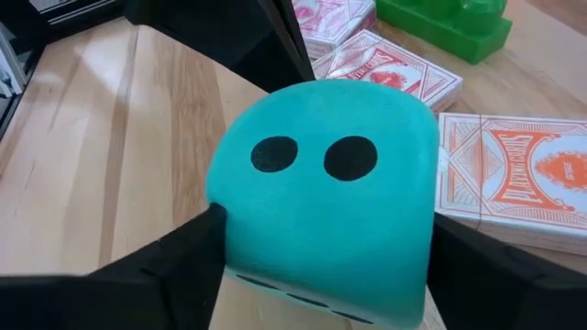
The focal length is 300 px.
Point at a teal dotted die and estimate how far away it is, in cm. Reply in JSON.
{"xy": [323, 172], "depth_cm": 9.4}
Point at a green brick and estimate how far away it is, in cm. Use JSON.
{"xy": [461, 26], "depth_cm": 20.3}
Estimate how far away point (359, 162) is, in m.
0.091
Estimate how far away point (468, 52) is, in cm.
21.0
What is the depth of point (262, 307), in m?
0.151
